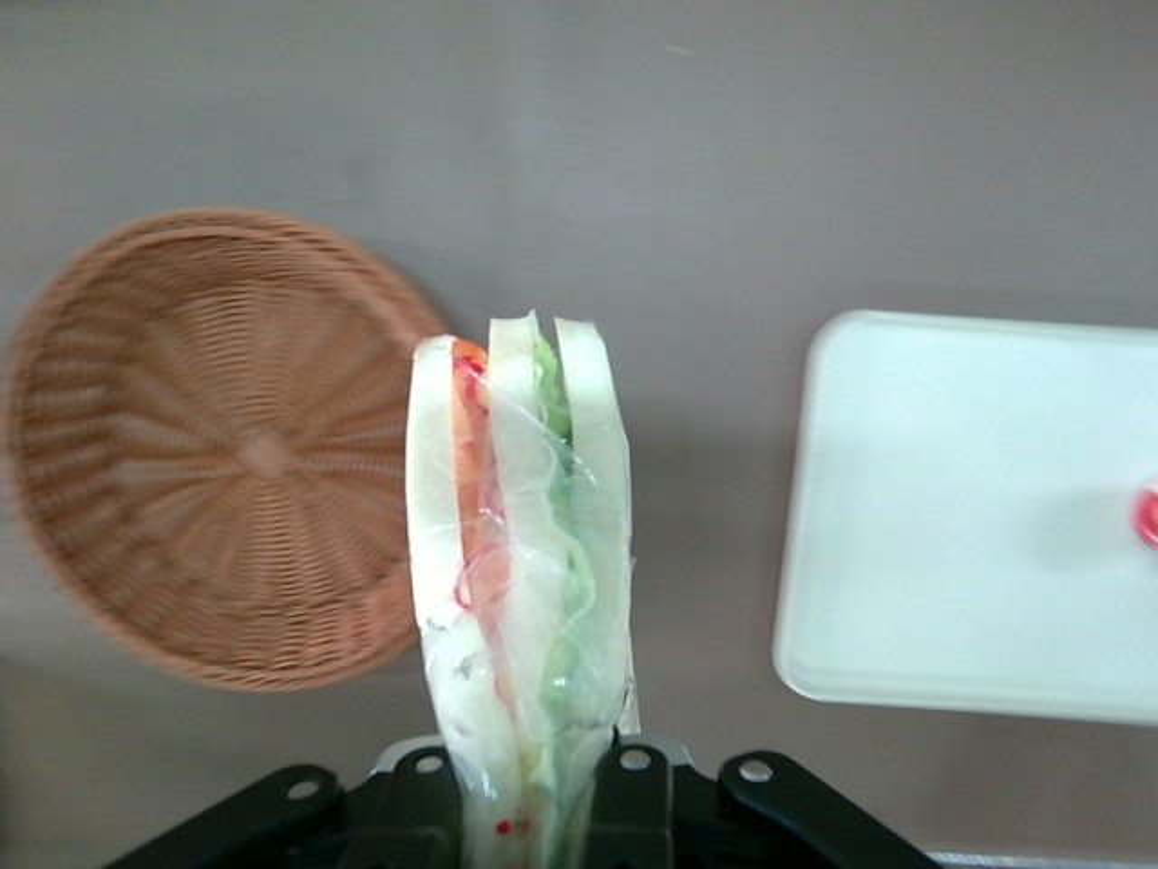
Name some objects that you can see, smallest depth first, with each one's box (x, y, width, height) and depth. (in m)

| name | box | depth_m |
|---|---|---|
| brown wicker basket | [7, 210, 436, 480] | 0.452 |
| white plastic tray | [774, 311, 384, 413] | 0.469 |

